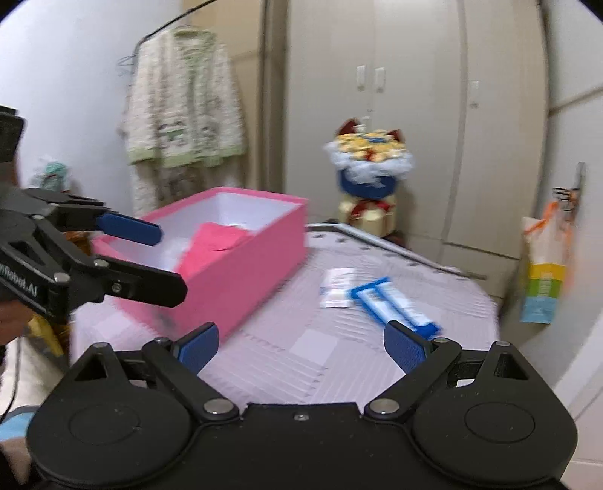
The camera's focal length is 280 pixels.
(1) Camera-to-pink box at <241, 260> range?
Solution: 329mm.
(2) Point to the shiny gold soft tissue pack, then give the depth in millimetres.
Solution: I can't answer that: there isn't a shiny gold soft tissue pack in the photo.
